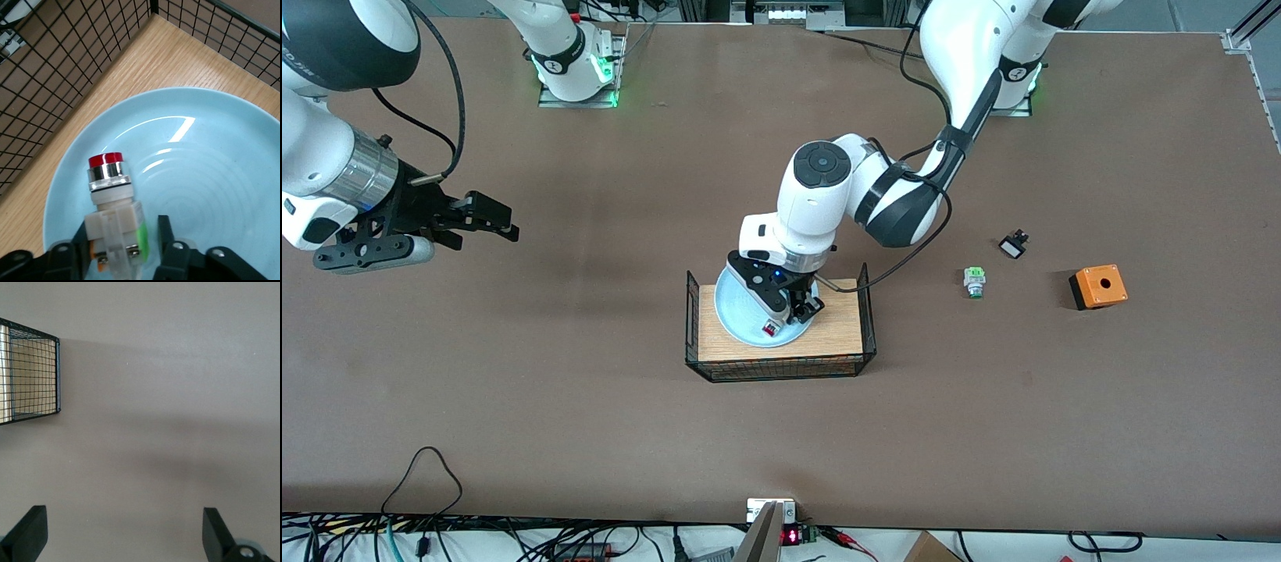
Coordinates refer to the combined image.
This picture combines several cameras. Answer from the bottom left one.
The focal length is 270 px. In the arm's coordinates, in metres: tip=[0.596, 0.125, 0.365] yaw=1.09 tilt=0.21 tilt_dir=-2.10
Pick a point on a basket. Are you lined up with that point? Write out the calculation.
Basket: pixel (6, 375)
Going straight down, the gripper lands at: (176, 427)
Error right in the picture: about -0.245 m
Error up in the picture: about 0.101 m
Picture right, in the arm's axes = (cos(yaw), sin(yaw)) = (cos(1.09), sin(1.09)) = (0.462, 0.887)
Picture up, in the arm's axes = (-sin(yaw), cos(yaw)) = (-0.887, 0.462)
Move = error right * picture right + error up * picture up = -0.245 * (0.462, 0.887) + 0.101 * (-0.887, 0.462) = (-0.203, -0.171) m
New position = tip + move = (0.596, 0.125) + (-0.203, -0.171) = (0.393, -0.046) m
Length of the move = sqrt((-0.203)^2 + (-0.171)^2) = 0.265 m
Lined up (within 0.02 m)? 0.265 >= 0.02, so no
